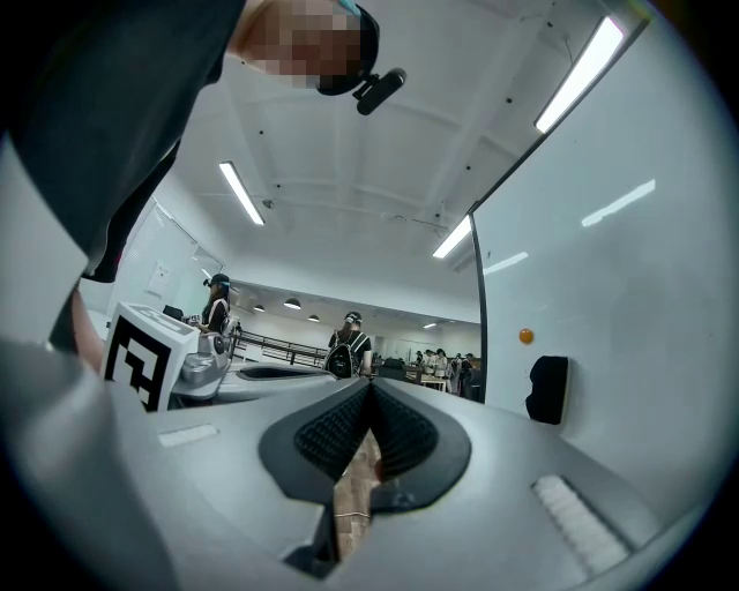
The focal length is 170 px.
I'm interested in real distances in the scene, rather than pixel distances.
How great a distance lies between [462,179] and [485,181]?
0.355m

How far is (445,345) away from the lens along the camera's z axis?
4.914 metres

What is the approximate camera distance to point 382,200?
2.927m

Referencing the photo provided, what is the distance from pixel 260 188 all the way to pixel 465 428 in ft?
12.783

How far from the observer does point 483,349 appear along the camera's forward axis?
392mm

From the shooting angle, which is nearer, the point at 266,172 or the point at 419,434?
the point at 419,434

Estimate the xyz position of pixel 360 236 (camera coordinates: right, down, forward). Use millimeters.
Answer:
(-247, -1303, 3897)

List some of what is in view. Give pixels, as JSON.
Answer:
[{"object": "eraser", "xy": [549, 389]}]

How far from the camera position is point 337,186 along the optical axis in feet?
8.865

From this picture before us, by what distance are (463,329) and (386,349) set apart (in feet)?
8.302

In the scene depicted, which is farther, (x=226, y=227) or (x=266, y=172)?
(x=226, y=227)

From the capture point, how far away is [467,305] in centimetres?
440.2

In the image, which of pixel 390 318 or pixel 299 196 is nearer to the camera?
pixel 299 196

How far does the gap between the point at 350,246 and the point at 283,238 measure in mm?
1687

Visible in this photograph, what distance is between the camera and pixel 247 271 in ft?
12.347

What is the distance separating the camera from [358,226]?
3.600 metres

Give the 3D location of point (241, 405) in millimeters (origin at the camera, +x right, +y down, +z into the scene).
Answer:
(-57, 50, 58)

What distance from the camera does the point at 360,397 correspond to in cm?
9.5
